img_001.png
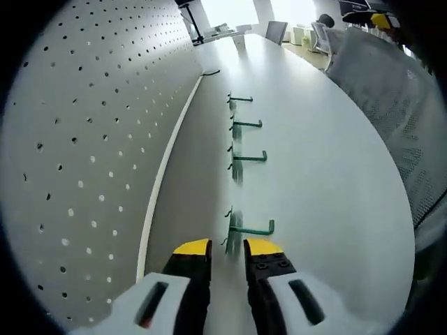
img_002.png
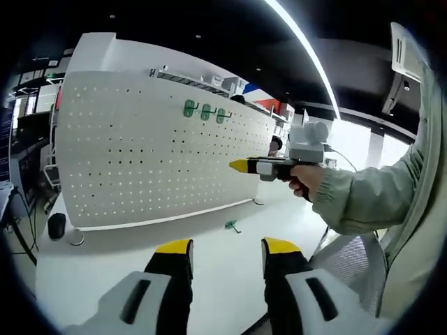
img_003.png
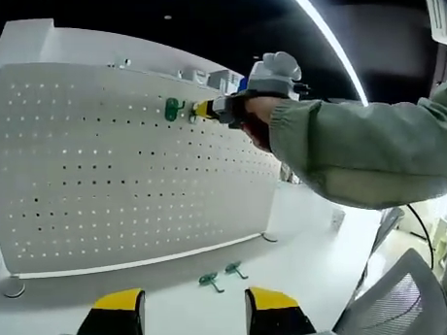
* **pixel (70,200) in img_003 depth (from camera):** 25.7 centimeters
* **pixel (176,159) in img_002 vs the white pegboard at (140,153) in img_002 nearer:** The white pegboard at (140,153) in img_002
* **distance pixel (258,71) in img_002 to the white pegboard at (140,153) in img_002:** 370.4 centimeters
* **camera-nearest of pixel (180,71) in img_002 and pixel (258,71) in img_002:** Pixel (180,71) in img_002
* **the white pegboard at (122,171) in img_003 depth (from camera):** 31.5 centimeters
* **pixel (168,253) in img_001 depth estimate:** 13.3 centimeters
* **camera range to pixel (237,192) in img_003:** 52.0 centimeters
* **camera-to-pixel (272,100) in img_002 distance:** 454.5 centimeters
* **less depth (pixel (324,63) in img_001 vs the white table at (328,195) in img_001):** The white table at (328,195) in img_001
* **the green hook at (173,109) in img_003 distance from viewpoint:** 35.8 centimeters
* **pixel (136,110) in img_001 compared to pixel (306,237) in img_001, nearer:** Pixel (306,237) in img_001
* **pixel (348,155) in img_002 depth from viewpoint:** 389.6 centimeters
